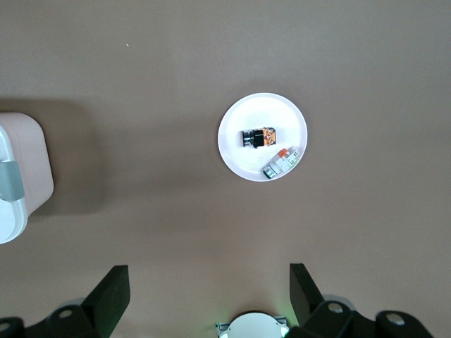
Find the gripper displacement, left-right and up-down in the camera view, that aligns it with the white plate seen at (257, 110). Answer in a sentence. Depth aside, aligning with the white plate seen at (257, 110) needs a move of 0.076 m right and 0.134 m up.
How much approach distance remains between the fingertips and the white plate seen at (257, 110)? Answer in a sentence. Counting only the direction the gripper points, the white plate seen at (257, 110) is ahead of the jaw tips by 0.410 m.
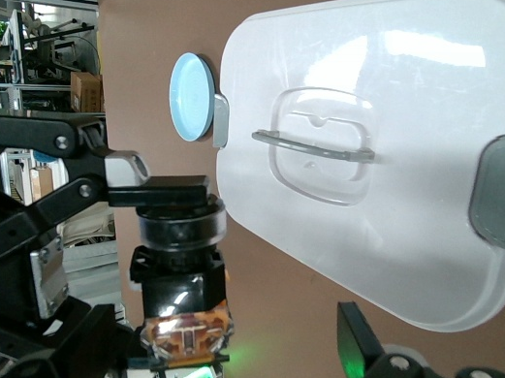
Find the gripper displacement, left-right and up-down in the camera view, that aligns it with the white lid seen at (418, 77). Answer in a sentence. Depth aside, aligning with the white lid seen at (418, 77) needs a move of 0.125 m right and 0.114 m up.
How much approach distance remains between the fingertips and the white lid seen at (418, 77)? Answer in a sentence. Counting only the direction the gripper points, the white lid seen at (418, 77) is ahead of the jaw tips by 0.101 m.
